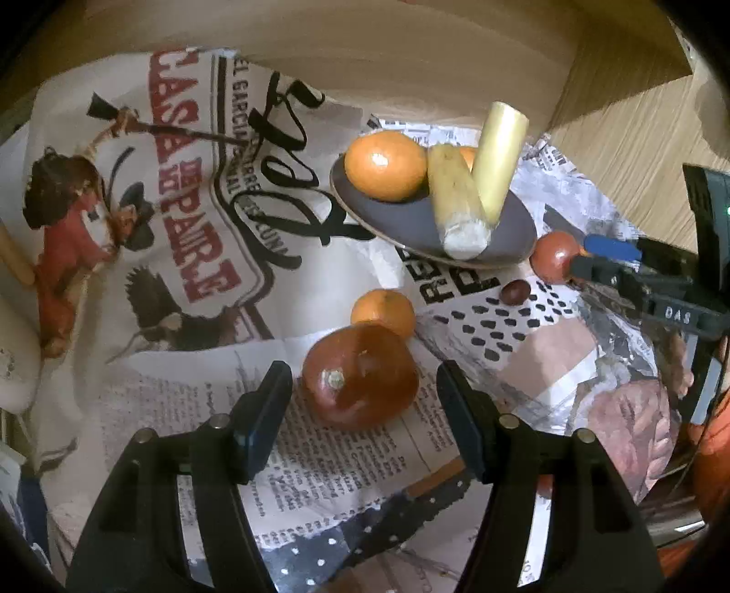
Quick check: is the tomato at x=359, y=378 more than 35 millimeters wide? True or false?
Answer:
True.
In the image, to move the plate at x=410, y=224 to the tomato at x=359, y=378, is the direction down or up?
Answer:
down
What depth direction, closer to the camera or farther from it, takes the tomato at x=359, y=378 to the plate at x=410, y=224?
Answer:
farther
